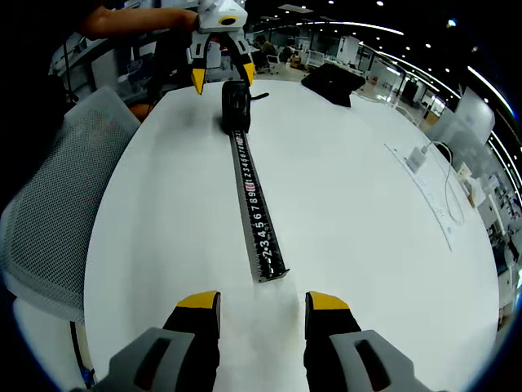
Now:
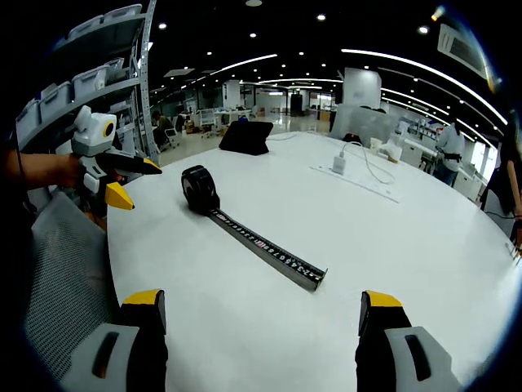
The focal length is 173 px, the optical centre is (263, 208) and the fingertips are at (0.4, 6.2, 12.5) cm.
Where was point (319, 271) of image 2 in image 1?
[282, 264]
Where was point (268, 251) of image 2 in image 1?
[249, 200]
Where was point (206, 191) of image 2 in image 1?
[234, 108]
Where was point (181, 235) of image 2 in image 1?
[192, 144]
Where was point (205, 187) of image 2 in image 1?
[234, 103]
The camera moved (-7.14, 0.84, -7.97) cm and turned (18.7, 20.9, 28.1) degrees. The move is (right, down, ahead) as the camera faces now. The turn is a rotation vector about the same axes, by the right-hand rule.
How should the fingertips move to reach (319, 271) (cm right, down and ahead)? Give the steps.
Match in image 1: (282, 264)
Lens distortion: too large to triangulate
Depth by eye ≈ 20.2 cm
Right of the camera ≈ 7.2 cm
Down from the camera ≈ 8.0 cm
Offset = (right, down, depth) - fingertips = (7.2, 8.0, 20.2) - (0.4, 6.2, 12.5) = (6.8, 1.8, 7.7) cm
Between the fingers? no
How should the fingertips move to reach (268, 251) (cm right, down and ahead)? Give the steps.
Match in image 1: (249, 200)
Lens distortion: small
Without the rotation = (249, 200) rotated by (-18.7, -20.9, -28.1) degrees = (193, 284)
Disparity in x = 193 - 268 = -75 px
Pixels from centre = 193 - 263 = -70 px
Depth = (focal length × move right - pixels from centre × move ahead) / disparity = (173 × (-7.14) - (-70) × (-7.97)) / (-75) = (-1235.22 - 557.9) / (-75) = -1793.12 / (-75) = 23.9 cm
Right of the camera ≈ 0.8 cm
Down from the camera ≈ 6.2 cm
Offset = (right, down, depth) - fingertips = (0.8, 6.2, 23.9) - (0.4, 6.2, 12.5) = (0.4, 0.0, 11.4) cm
Between the fingers? no
